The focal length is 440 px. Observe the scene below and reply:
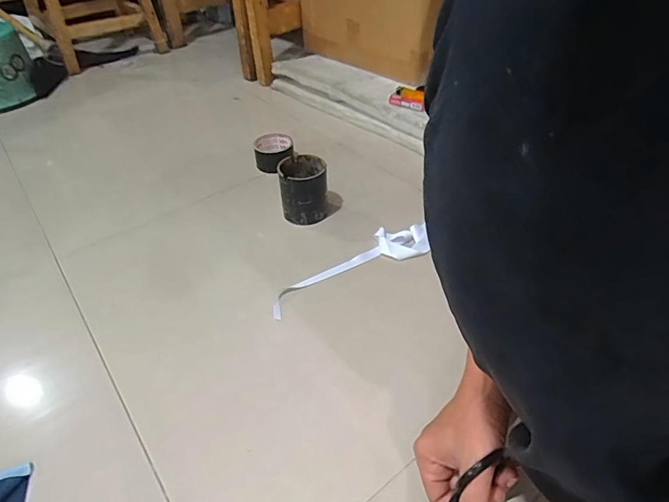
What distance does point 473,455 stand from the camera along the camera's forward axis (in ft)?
1.254

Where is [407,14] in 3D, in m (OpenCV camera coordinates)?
(0.164, -0.529, 0.988)

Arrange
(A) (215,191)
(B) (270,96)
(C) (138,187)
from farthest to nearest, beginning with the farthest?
(B) (270,96) → (C) (138,187) → (A) (215,191)

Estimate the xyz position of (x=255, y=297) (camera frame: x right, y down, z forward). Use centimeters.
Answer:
(-11.7, 6.8, 65.0)

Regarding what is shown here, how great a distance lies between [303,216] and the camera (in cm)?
76.3

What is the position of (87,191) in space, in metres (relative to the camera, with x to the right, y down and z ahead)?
(-0.528, -0.127, 0.944)

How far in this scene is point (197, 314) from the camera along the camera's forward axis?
2.052 ft

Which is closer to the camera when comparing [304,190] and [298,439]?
[298,439]

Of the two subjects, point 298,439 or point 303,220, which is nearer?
point 298,439

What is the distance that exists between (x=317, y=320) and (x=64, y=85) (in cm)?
104.3

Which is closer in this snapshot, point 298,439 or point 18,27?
point 298,439

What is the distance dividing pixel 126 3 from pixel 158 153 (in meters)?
0.658

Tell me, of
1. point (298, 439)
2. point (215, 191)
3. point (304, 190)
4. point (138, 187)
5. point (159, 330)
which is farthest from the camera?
point (138, 187)

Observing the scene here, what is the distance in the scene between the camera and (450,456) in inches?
15.81

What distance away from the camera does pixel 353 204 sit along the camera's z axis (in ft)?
2.684

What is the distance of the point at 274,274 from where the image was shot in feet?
2.246

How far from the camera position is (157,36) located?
1.412 meters

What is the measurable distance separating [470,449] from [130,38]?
156.9 centimetres

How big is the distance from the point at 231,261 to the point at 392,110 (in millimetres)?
509

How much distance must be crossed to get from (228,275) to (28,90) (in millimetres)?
836

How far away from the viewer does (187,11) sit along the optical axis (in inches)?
57.74

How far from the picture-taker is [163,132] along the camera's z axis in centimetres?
105.6

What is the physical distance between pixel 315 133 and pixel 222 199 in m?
0.326
